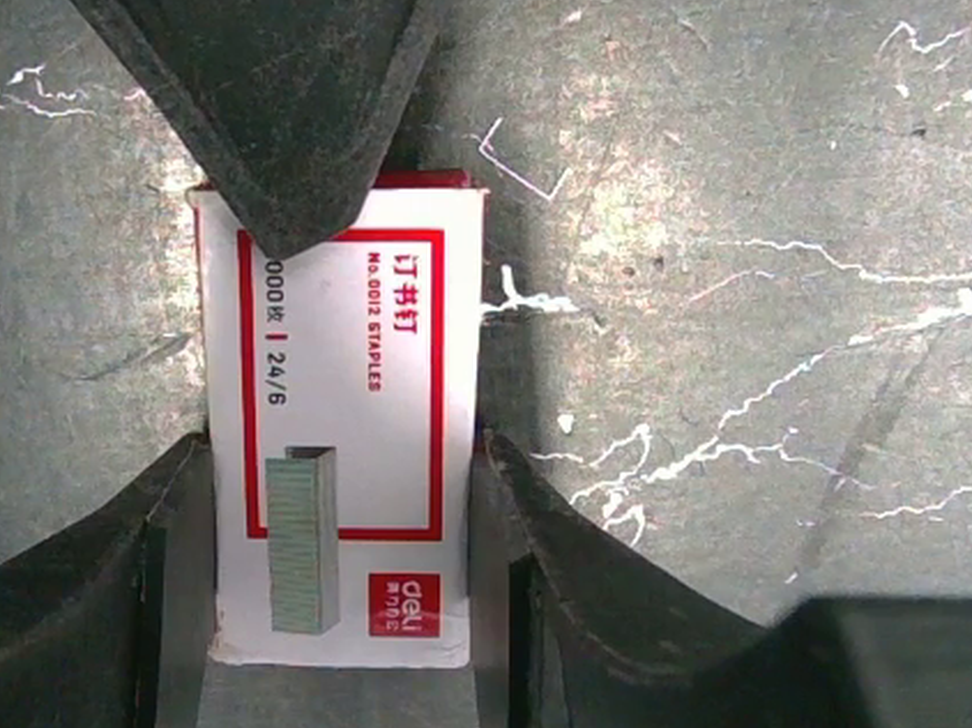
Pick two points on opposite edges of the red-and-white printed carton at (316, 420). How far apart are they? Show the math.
Real size ≈ 3.5 cm
Endpoints: (210, 420), (473, 420)
Size in pixels = 473 − 210 = 263 px
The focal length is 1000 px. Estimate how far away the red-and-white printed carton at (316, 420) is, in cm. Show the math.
Distance from the camera = focal length × real size ÷ size in pixels = 1000 × 3.5 ÷ 263 = 13.3 cm
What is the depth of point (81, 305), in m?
0.149
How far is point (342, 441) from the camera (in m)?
0.135
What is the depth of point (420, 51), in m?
0.107
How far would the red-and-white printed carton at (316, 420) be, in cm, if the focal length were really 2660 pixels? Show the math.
Distance from the camera = focal length × real size ÷ size in pixels = 2660 × 3.5 ÷ 263 = 35.4 cm
